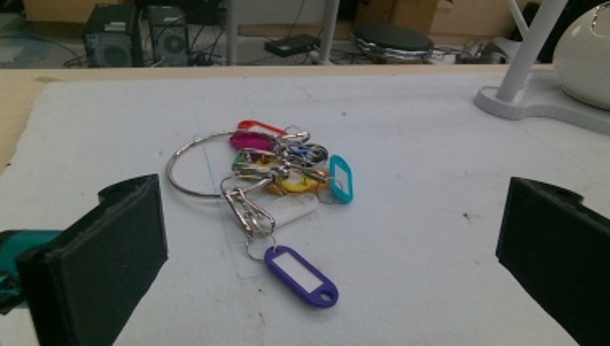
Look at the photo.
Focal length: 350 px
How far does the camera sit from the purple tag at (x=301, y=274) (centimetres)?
19.5
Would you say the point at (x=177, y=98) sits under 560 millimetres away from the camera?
yes
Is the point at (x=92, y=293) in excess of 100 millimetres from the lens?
no
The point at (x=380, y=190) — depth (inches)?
10.5
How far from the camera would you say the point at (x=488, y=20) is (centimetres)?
282.7
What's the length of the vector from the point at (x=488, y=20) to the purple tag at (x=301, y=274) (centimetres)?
328.5
